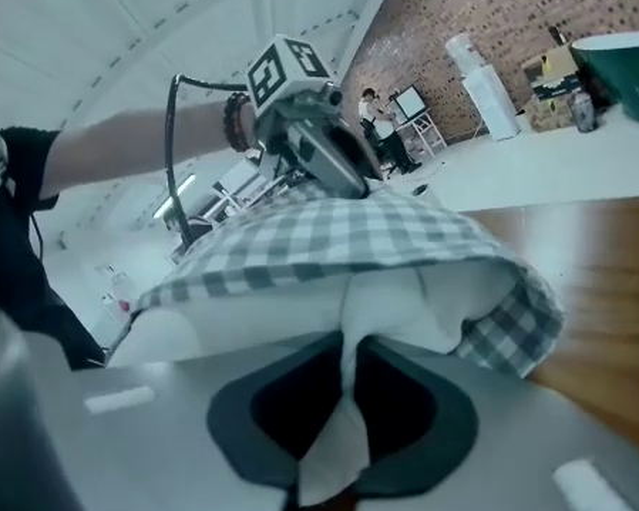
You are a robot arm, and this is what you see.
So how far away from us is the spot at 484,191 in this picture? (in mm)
Roughly 1550 millimetres.
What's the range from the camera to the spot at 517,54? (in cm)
114.5 centimetres.
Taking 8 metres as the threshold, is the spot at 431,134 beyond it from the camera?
No
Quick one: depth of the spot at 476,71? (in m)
The depth is 1.502 metres.
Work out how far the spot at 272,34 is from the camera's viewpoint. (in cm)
235.9 centimetres, roughly.
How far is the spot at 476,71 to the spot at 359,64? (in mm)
Best guess: 2985 millimetres.
